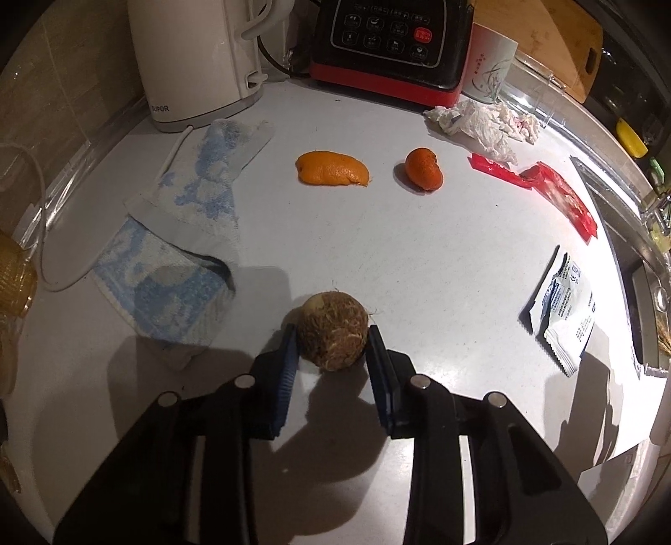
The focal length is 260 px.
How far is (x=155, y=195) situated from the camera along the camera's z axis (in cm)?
16.4

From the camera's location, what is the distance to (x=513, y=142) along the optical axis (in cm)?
25.4

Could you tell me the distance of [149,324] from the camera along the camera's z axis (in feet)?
0.41

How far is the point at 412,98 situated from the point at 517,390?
29.5 cm

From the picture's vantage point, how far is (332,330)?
10.3 cm

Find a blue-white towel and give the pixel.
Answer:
[176,252]

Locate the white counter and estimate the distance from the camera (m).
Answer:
(420, 260), 0.156 m

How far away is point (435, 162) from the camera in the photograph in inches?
6.82

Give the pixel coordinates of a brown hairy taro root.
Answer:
(334,331)

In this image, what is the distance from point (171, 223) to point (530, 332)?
0.26 m

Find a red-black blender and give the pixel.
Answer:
[390, 46]

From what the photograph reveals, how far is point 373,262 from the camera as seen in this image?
15.3 cm

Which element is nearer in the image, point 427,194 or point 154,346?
point 154,346

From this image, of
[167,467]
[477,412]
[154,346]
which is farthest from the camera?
[154,346]

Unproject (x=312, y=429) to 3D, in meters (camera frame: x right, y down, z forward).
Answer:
(-0.009, 0.076, 0.109)

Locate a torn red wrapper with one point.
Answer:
(558, 193)

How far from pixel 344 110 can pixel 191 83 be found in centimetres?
16.6

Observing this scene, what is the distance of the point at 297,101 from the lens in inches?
9.78

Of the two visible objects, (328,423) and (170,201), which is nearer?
(328,423)

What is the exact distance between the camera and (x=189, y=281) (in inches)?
5.56

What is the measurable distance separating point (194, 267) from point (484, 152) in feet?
0.94

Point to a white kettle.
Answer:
(193, 59)

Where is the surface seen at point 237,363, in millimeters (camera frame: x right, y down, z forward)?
(-48, 47, 122)
